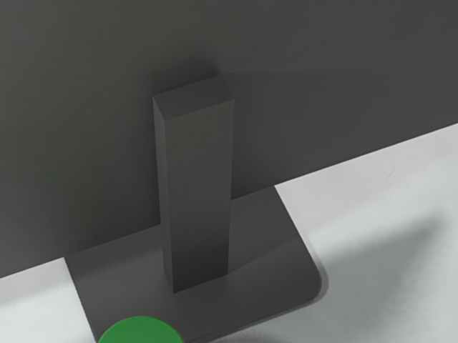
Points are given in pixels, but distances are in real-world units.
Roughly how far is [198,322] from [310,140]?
200 millimetres

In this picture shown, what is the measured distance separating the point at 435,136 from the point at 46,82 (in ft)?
1.70

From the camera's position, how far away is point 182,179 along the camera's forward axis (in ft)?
2.79

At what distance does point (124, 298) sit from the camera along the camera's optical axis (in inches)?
39.27

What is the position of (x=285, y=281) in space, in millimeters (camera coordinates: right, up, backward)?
(53, -104, -1011)

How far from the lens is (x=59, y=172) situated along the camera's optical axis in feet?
2.70

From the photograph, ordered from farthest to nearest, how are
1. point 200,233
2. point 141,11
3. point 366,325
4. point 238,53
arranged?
point 366,325
point 200,233
point 238,53
point 141,11

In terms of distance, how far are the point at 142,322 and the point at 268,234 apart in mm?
212

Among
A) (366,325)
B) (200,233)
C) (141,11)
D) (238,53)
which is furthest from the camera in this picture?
(366,325)

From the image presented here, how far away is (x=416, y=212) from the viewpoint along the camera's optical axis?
1.07 m

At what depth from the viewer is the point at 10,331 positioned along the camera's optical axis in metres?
0.99

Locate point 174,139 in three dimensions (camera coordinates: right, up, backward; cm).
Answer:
(-4.0, 2.4, -80.2)

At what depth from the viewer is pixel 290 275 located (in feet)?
3.33

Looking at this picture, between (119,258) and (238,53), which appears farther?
(119,258)

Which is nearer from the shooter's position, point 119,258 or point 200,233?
point 200,233

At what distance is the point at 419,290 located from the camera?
1.02 metres

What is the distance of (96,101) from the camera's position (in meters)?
0.77

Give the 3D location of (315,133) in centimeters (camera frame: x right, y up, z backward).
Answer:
(7.5, 3.3, -92.6)

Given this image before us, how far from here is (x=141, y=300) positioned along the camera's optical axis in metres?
1.00

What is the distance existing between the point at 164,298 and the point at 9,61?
14.22 inches

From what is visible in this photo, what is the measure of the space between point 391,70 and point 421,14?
0.06m

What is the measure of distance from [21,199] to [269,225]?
29.4 centimetres

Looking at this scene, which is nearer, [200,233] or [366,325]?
[200,233]
